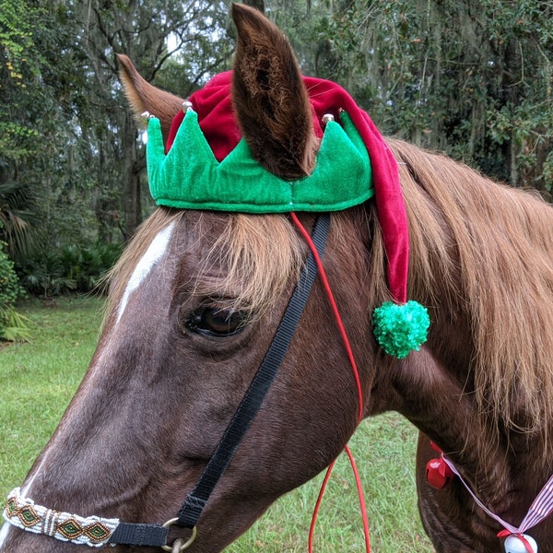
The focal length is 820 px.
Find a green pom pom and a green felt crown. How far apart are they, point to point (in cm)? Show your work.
Green pom pom: pixel (401, 327), depth: about 84.5 cm
Green felt crown: pixel (252, 179), depth: about 83.1 cm
Offset in the image plane: about 21.6 cm
Depth offset = 84.5 - 83.1 = 1.4 cm
Distance = sqrt(offset in the image plane^2 + depth offset^2) = sqrt(21.6^2 + 1.4^2) = 21.6 cm
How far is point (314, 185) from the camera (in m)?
0.84
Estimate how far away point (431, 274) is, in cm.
90.8
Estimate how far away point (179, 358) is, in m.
0.80
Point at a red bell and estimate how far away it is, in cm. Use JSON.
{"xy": [439, 474], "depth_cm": 109.9}
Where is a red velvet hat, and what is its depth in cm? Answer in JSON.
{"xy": [387, 193], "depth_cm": 85.7}
